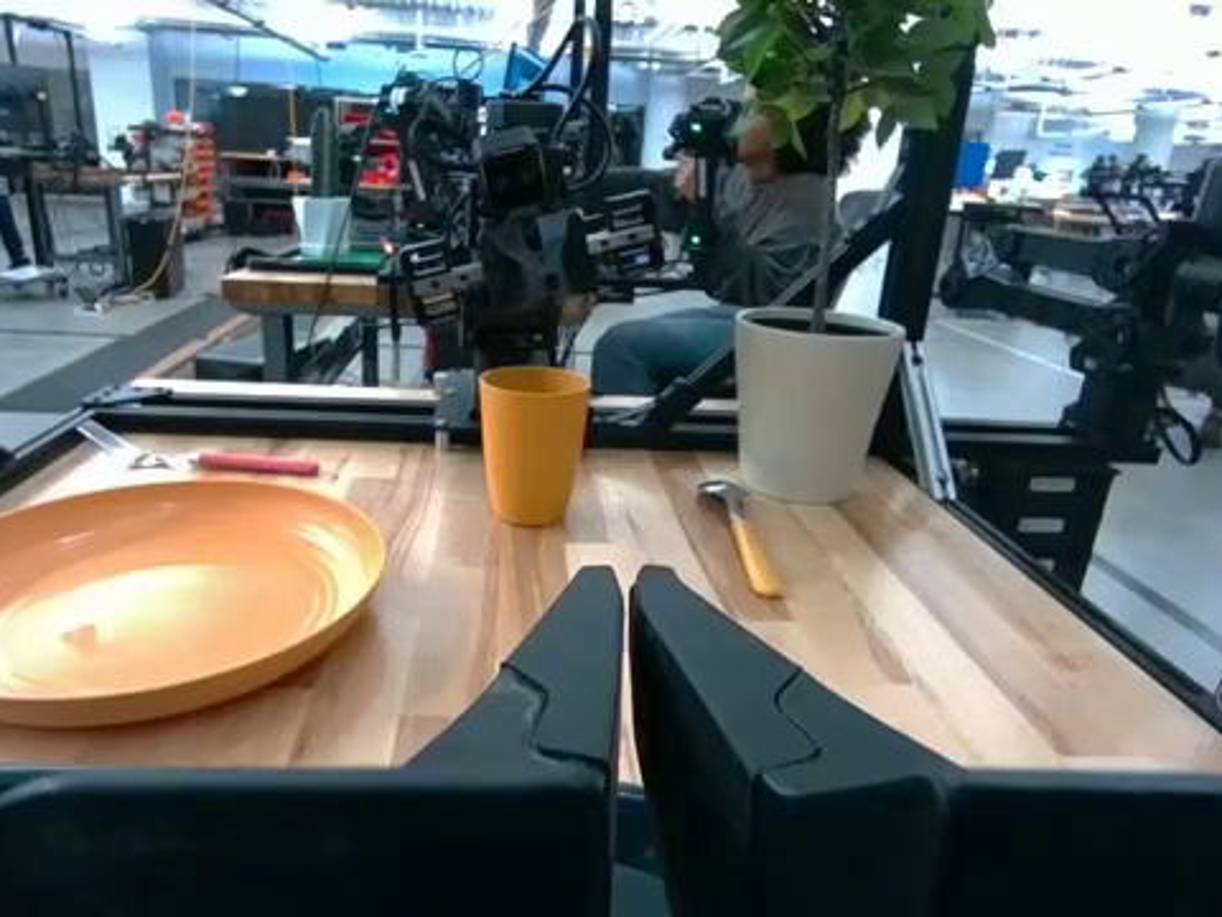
The cup seen at [525, 459]: how long?
(A) 118 mm
(B) 57 mm
Answer:
A
Please work out how wide the cup seen at [525, 459] is.
(A) 27 mm
(B) 43 mm
(C) 16 mm
(D) 71 mm
Answer:
D
which is deeper the spoon seen at [724, 492] or the plate seen at [123, 602]
(A) the spoon
(B) the plate
Answer:
A
How far is the cup seen at [525, 459] to the plate seen at [123, 602]?
(A) 413 mm
(B) 265 mm
Answer:
B
